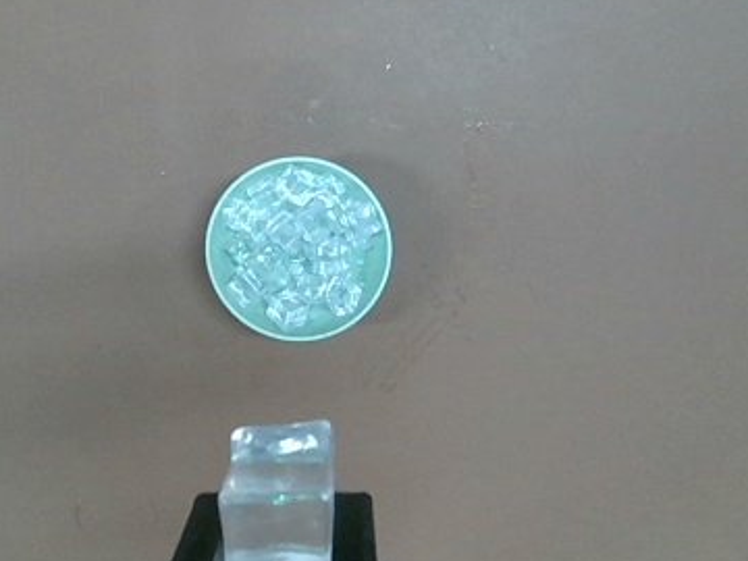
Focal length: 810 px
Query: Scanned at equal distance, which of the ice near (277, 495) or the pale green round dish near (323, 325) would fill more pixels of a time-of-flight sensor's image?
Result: the pale green round dish
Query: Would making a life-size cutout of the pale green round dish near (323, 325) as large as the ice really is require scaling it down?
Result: yes
